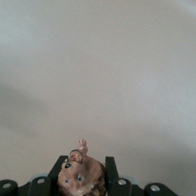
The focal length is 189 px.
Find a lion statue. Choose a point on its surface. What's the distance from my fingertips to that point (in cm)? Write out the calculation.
Where the fingertips would meet: at (86, 174), depth ≈ 16.4 cm
Lion statue: at (81, 183), depth ≈ 10.8 cm
Forward = object depth - fingertip depth = 10.8 - 16.4 = -5.6 cm
Right of the fingertips ≈ 0.1 cm
Down from the fingertips ≈ -1.6 cm
Straight-line distance = sqrt(forward^2 + right^2 + down^2) = sqrt((-5.6)^2 + 0.1^2 + (-1.6)^2) = 5.8 cm
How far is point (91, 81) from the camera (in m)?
0.436
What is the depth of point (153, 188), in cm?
10.8
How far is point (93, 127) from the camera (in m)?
0.451
